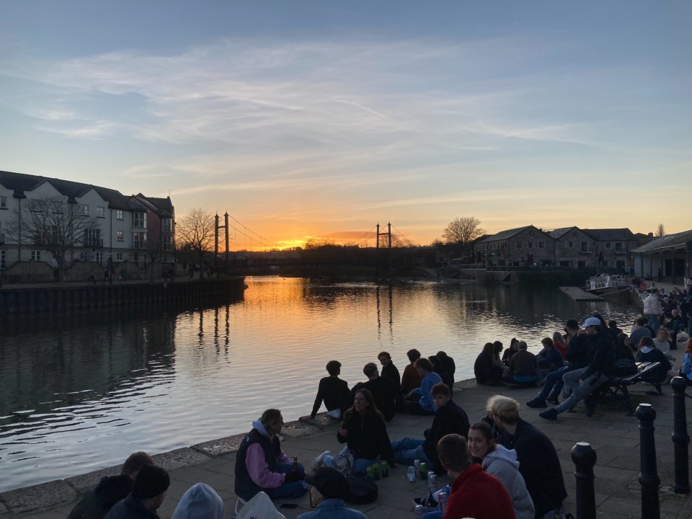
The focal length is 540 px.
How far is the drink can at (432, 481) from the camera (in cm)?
617.2
